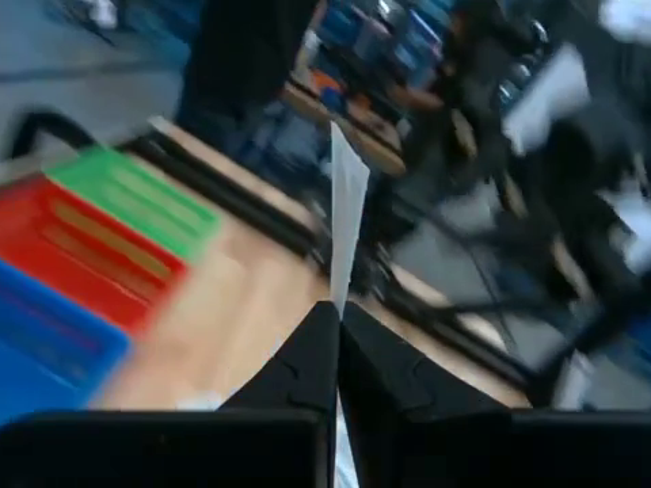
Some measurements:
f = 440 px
The estimated depth of point <167, 26> from the camera is four hundred three centimetres.
The depth of point <326, 102> is one hundred eighty-eight centimetres.
Comparing point <114, 351> and point <284, 420>, the more distant object is point <114, 351>.
Point <408, 290> has a depth from the camera of seventy-three centimetres.
The camera sees point <168, 335> at a depth of thirty-nine centimetres.
Between point <167, 26> and point <284, 420>, the distance is four hundred seventy-three centimetres.
